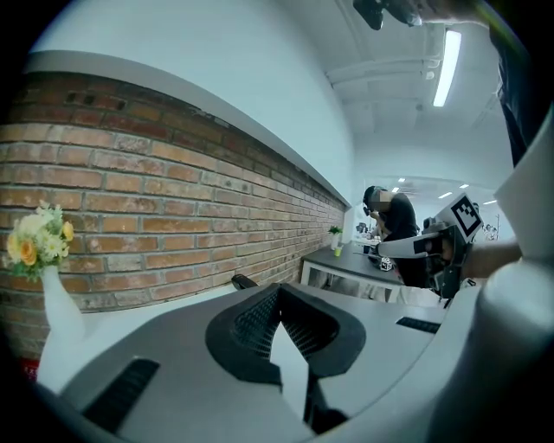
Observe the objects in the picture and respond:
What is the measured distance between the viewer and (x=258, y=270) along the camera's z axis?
0.683 meters

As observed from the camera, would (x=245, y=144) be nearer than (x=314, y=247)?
Yes

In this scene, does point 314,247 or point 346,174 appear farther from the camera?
point 346,174

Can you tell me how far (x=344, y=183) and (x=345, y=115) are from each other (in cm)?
125.3

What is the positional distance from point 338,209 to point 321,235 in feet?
2.642

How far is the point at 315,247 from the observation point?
4.288ft

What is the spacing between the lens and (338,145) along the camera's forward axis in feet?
4.080

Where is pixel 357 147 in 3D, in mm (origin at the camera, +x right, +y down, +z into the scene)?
(1649, -1530, 2248)

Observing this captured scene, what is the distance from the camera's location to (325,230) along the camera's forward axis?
1.500 m

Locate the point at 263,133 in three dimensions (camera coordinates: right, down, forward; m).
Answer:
(-0.060, -0.363, 0.479)

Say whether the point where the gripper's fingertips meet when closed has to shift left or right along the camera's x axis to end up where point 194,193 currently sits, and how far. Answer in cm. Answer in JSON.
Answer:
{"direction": "left", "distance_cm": 29.5}

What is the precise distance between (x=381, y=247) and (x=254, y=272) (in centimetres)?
62.1

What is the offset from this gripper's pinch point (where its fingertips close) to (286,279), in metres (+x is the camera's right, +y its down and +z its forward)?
(0.050, 0.376, 0.807)

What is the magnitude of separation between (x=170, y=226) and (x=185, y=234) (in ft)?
0.184

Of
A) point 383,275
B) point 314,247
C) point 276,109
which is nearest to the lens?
point 276,109

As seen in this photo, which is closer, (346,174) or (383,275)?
(383,275)

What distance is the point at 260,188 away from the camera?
642 millimetres

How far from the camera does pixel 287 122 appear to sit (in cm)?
53.5

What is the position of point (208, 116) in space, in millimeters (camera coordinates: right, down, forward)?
(-261, -392, 374)

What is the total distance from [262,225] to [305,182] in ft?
1.821

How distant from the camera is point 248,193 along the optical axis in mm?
585

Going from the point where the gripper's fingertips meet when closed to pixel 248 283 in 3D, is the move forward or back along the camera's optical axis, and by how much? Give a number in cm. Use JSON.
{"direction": "forward", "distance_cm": 37.4}

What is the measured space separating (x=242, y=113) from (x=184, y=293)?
0.669 meters

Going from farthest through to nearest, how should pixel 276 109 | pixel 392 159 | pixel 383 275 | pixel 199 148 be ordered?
1. pixel 392 159
2. pixel 383 275
3. pixel 276 109
4. pixel 199 148

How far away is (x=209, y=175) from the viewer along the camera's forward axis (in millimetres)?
433

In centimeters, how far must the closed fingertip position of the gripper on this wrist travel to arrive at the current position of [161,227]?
42.6

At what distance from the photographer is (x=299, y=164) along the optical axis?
775 mm
